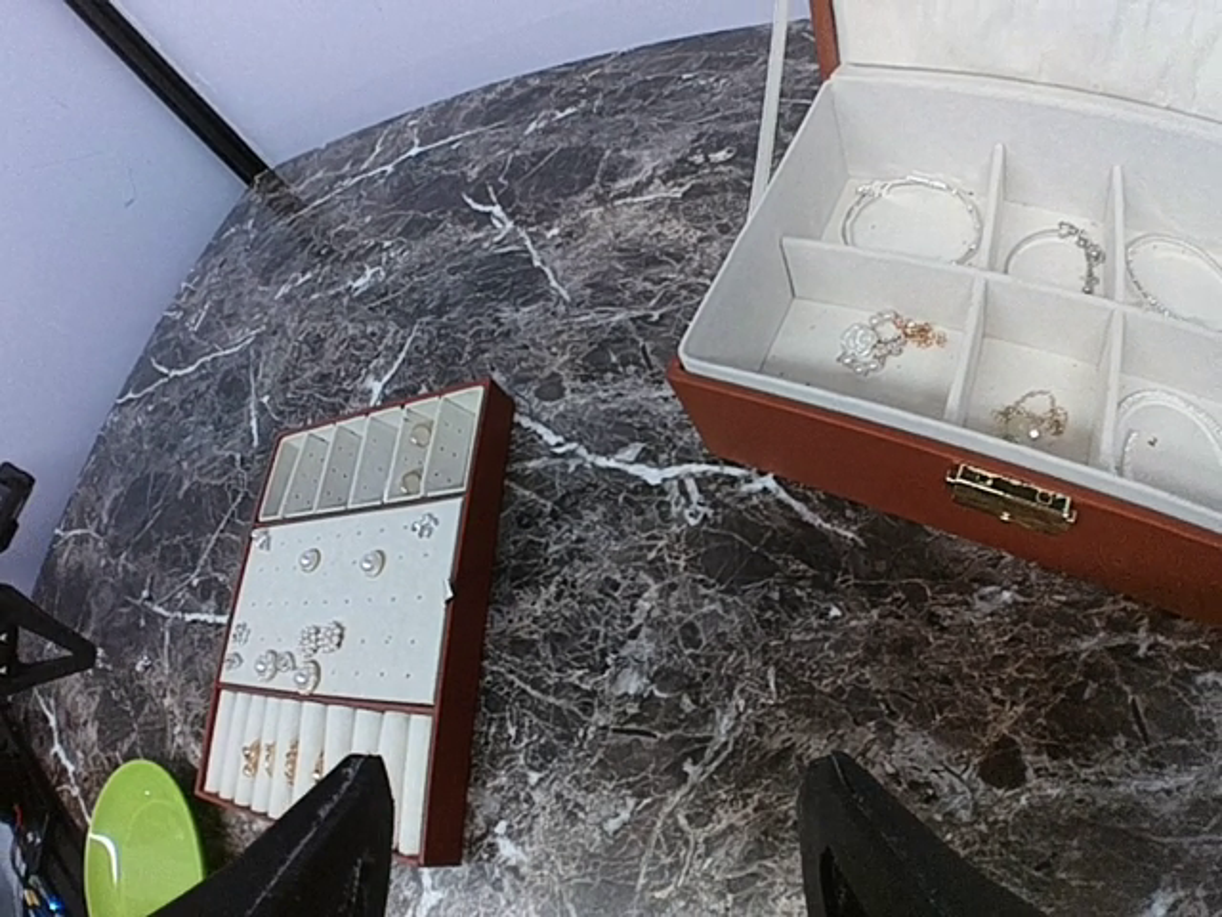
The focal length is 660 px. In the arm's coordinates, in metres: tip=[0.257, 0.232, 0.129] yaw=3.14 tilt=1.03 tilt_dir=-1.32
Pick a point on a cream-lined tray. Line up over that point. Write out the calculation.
Cream-lined tray: at (354, 639)
Spot straight below the gripper: (746, 797)
Gap right in the picture ≈ -0.158 m
Gap up in the picture ≈ 0.066 m
Picture right, in the arm's axes = (cos(yaw), sin(yaw)) = (cos(3.14), sin(3.14)) = (-1.000, 0.002)
Picture up, in the arm's axes = (-sin(yaw), cos(yaw)) = (-0.002, -1.000)
Move = gap right · picture right + gap up · picture up = -0.158 · (-1.000, 0.002) + 0.066 · (-0.002, -1.000) = (0.158, -0.066) m
Goal = tip + move = (0.257, 0.232) + (0.158, -0.066) = (0.415, 0.166) m
Length of the move = √(0.158² + (-0.066)²) = 0.171 m
Already lined up (within 0.02 m)? 0.171 ≥ 0.02, so no
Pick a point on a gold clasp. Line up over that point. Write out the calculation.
Gold clasp: at (1033, 507)
Spot straight below the gripper: (746, 797)
Gap right in the picture ≈ 0.096 m
Gap up in the picture ≈ 0.060 m
Picture right, in the arm's axes = (cos(yaw), sin(yaw)) = (cos(3.14), sin(3.14)) = (-1.000, 0.002)
Picture up, in the arm's axes = (-sin(yaw), cos(yaw)) = (-0.002, -1.000)
Move = gap right · picture right + gap up · picture up = 0.096 · (-1.000, 0.002) + 0.060 · (-0.002, -1.000) = (-0.096, -0.060) m
Goal = tip + move = (0.257, 0.232) + (-0.096, -0.060) = (0.161, 0.172) m
Length of the move = √((-0.096)² + (-0.060)²) = 0.113 m
Already lined up (within 0.02 m)? 0.113 ≥ 0.02, so no
